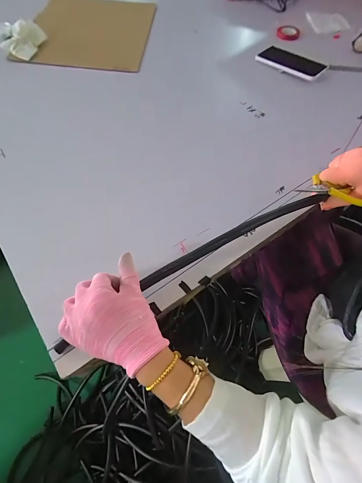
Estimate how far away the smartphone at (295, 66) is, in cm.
65.4
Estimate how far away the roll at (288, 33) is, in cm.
72.8
